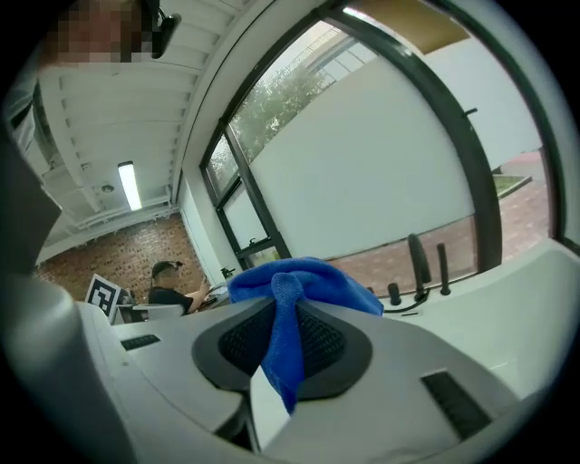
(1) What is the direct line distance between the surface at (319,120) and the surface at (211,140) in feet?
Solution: 5.1
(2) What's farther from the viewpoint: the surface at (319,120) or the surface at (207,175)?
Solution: surface at (207,175)
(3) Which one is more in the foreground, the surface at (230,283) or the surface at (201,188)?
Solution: surface at (230,283)
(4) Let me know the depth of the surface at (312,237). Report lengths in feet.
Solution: 3.7
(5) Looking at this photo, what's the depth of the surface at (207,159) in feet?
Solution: 5.7
